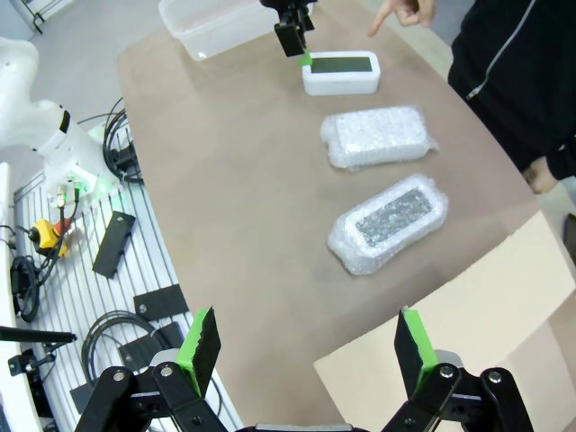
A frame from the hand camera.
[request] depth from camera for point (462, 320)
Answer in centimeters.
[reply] 30.8 cm
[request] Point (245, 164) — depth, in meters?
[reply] 0.533 m
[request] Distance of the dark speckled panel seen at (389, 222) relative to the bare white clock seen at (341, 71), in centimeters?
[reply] 28.4 cm
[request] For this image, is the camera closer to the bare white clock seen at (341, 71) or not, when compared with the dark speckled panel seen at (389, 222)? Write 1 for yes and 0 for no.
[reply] 0
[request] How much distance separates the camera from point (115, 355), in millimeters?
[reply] 588 mm
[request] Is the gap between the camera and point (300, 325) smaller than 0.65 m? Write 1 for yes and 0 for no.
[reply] 1
